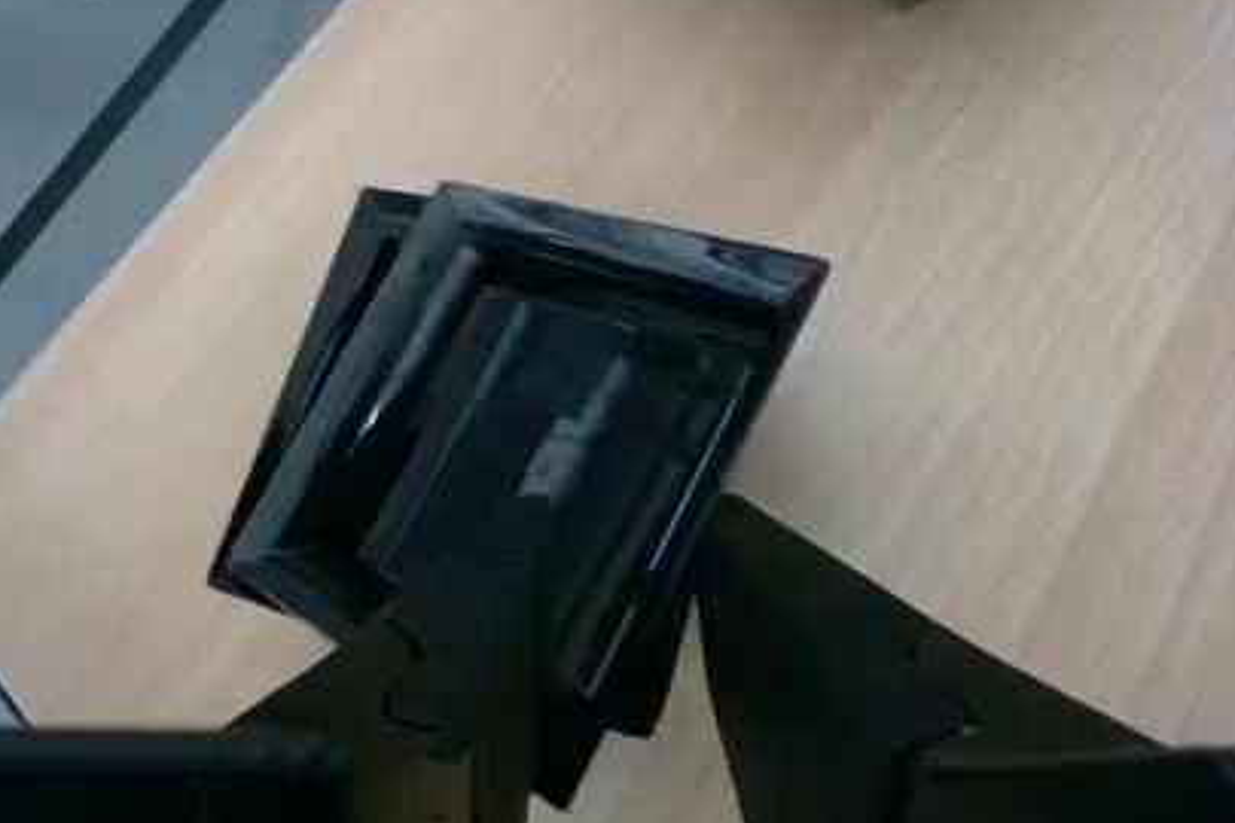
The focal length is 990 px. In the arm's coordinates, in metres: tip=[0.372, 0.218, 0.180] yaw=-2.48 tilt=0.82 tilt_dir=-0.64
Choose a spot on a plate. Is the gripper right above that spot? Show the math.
Plate: pixel (526, 425)
Where the gripper would land: (625, 544)
Offset right in the image ~ -0.009 m
Offset up in the image ~ 0.012 m
Image right, in the arm's axes = (cos(yaw), sin(yaw)) = (cos(-2.48), sin(-2.48)) = (-0.789, -0.614)
Image up, in the arm's axes = (-sin(yaw), cos(yaw)) = (0.614, -0.789)
Move = offset right * image right + offset up * image up = -0.009 * (-0.789, -0.614) + 0.012 * (0.614, -0.789) = (0.014, -0.004) m
Target = tip + move = (0.372, 0.218) + (0.014, -0.004) = (0.386, 0.214) m
Distance to move = sqrt(0.014**2 + (-0.004)**2) = 0.015 m
Lined up (within 0.02 m)? 0.015 < 0.02, so yes
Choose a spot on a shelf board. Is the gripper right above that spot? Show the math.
Shelf board: pixel (1135, 211)
Where the gripper would land: (625, 544)
Offset right in the image ~ 0.069 m
Offset up in the image ~ 0.050 m
Image right, in the arm's axes = (cos(yaw), sin(yaw)) = (cos(-2.48), sin(-2.48)) = (-0.789, -0.614)
Image up, in the arm's axes = (-sin(yaw), cos(yaw)) = (0.614, -0.789)
Move = offset right * image right + offset up * image up = 0.069 * (-0.789, -0.614) + 0.050 * (0.614, -0.789) = (-0.024, -0.082) m
Target = tip + move = (0.372, 0.218) + (-0.024, -0.082) = (0.348, 0.136) m
Distance to move = sqrt((-0.024)**2 + (-0.082)**2) = 0.085 m
Lined up (within 0.02 m)? 0.085 >= 0.02, so no
